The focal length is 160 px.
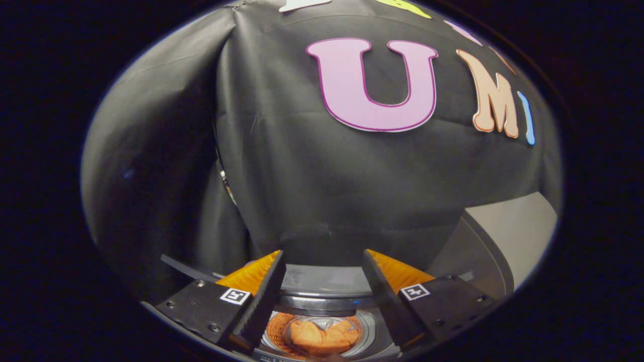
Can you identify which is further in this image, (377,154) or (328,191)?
(328,191)

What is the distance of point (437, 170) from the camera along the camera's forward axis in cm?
32.2

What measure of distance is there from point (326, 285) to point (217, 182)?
39.4cm

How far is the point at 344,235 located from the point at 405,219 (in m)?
0.181

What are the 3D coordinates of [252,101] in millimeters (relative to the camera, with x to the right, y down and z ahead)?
(-161, -216, 289)

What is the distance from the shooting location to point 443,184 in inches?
13.23

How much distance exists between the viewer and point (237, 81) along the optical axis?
0.250 m

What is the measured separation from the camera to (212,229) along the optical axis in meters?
0.348

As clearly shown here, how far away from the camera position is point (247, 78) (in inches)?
10.00

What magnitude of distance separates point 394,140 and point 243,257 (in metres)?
0.565

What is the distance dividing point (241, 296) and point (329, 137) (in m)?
0.337

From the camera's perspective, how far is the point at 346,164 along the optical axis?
1.173 ft

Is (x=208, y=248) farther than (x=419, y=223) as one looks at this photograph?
No

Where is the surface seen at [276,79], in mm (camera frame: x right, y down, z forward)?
(-106, -267, 270)

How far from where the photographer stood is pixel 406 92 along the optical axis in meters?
0.250

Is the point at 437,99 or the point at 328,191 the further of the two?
the point at 328,191

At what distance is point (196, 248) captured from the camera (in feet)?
0.961
